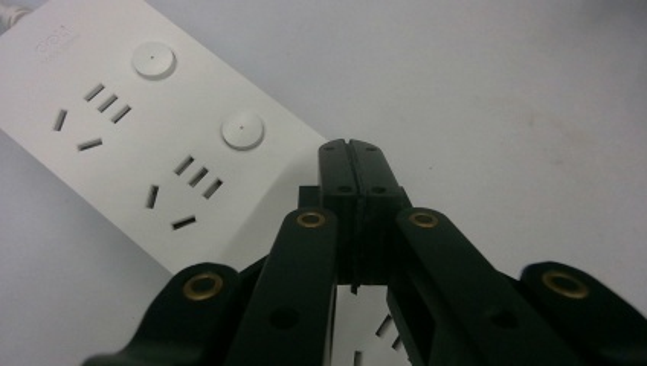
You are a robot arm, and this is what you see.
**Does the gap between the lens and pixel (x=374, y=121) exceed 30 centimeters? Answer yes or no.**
no

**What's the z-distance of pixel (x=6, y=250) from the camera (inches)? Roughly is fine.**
I'd say 5 inches.

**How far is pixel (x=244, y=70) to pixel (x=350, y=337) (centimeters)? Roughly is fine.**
approx 12 centimeters

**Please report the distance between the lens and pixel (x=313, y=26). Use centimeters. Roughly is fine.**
Pixel (x=313, y=26) sits about 17 centimeters away.

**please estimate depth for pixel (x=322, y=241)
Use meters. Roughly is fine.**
The depth is 0.07 meters.

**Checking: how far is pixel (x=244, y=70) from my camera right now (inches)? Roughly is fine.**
Looks like 6 inches.

